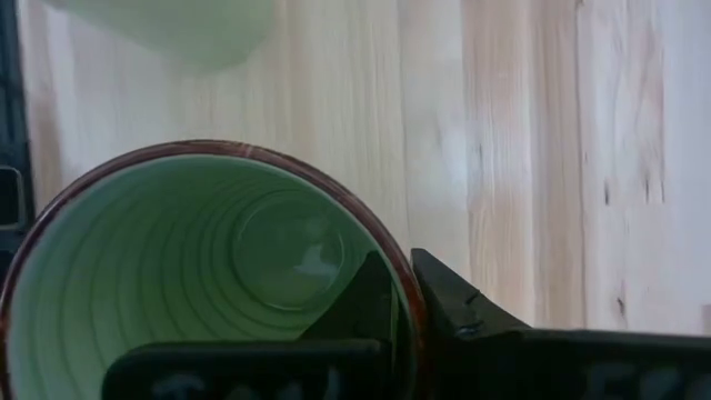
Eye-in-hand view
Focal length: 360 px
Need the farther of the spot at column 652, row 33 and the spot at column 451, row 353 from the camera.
the spot at column 652, row 33
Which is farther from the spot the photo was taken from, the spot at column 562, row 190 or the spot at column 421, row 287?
the spot at column 562, row 190
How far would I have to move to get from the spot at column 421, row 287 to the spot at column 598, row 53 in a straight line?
24.8 cm
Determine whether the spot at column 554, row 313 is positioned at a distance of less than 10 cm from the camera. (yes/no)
no
